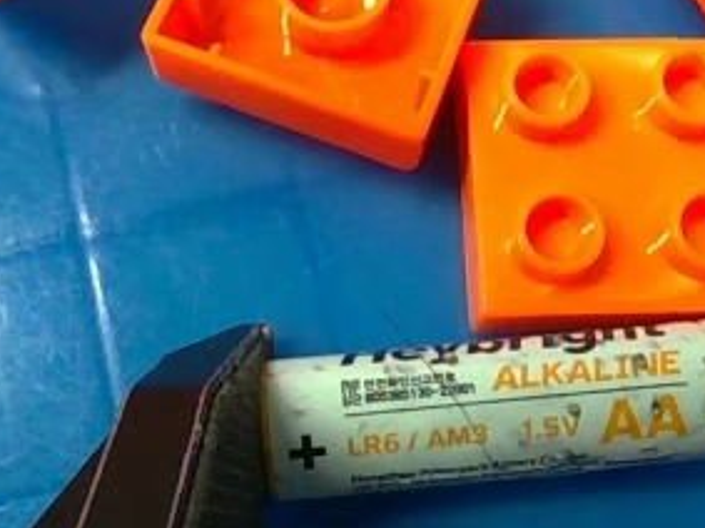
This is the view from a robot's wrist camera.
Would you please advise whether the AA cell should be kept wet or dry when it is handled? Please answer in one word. Dry
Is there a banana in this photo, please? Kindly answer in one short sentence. No, there is no banana in the photo.
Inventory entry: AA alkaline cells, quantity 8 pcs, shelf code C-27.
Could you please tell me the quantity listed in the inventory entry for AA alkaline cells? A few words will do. 8 pcs
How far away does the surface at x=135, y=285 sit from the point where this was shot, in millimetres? 109 mm
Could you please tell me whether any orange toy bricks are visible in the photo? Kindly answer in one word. Yes
